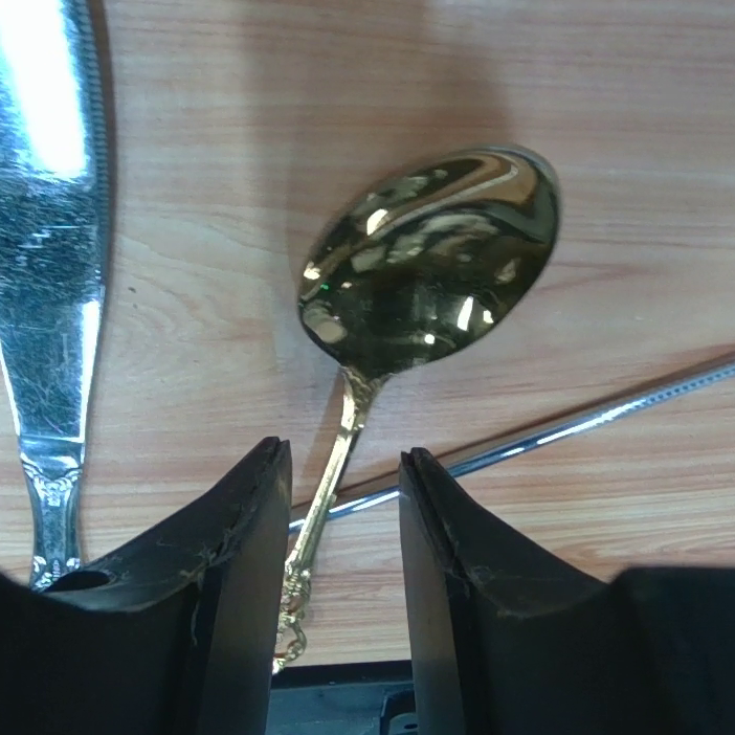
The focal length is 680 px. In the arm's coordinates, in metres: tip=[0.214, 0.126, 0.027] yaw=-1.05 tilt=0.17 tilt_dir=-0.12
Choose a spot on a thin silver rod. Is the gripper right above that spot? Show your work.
Thin silver rod: pixel (507, 446)
Spot straight below the gripper: (338, 403)
Error right in the image ≈ 0.044 m
Error up in the image ≈ -0.022 m
Image right, in the arm's axes = (cos(yaw), sin(yaw)) = (cos(-1.05), sin(-1.05)) = (0.498, -0.867)
Image up, in the arm's axes = (-sin(yaw), cos(yaw)) = (0.867, 0.498)
Move = error right * image right + error up * image up = 0.044 * (0.498, -0.867) + (-0.022) * (0.867, 0.498) = (0.003, -0.049) m
Target = tip + move = (0.214, 0.126) + (0.003, -0.049) = (0.217, 0.077) m
Distance to move = sqrt(0.003^2 + (-0.049)^2) = 0.049 m
Lined up (within 0.02 m)? 0.049 >= 0.02, so no
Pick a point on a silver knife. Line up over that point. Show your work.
Silver knife: pixel (37, 69)
Spot straight below the gripper: (338, 403)
Error right in the image ≈ -0.044 m
Error up in the image ≈ 0.080 m
Image right, in the arm's axes = (cos(yaw), sin(yaw)) = (cos(-1.05), sin(-1.05)) = (0.498, -0.867)
Image up, in the arm's axes = (-sin(yaw), cos(yaw)) = (0.867, 0.498)
Move = error right * image right + error up * image up = -0.044 * (0.498, -0.867) + 0.080 * (0.867, 0.498) = (0.047, 0.078) m
Target = tip + move = (0.214, 0.126) + (0.047, 0.078) = (0.261, 0.204) m
Distance to move = sqrt(0.047^2 + 0.078^2) = 0.091 m
Already lined up (within 0.02 m)? 0.091 >= 0.02, so no
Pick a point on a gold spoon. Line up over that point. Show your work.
Gold spoon: pixel (427, 260)
Spot straight below the gripper: (338, 403)
Error right in the image ≈ 0.016 m
Error up in the image ≈ 0.045 m
Image right, in the arm's axes = (cos(yaw), sin(yaw)) = (cos(-1.05), sin(-1.05)) = (0.498, -0.867)
Image up, in the arm's axes = (-sin(yaw), cos(yaw)) = (0.867, 0.498)
Move = error right * image right + error up * image up = 0.016 * (0.498, -0.867) + 0.045 * (0.867, 0.498) = (0.047, 0.009) m
Target = tip + move = (0.214, 0.126) + (0.047, 0.009) = (0.261, 0.135) m
Distance to move = sqrt(0.047^2 + 0.009^2) = 0.048 m
Already lined up (within 0.02 m)? 0.048 >= 0.02, so no
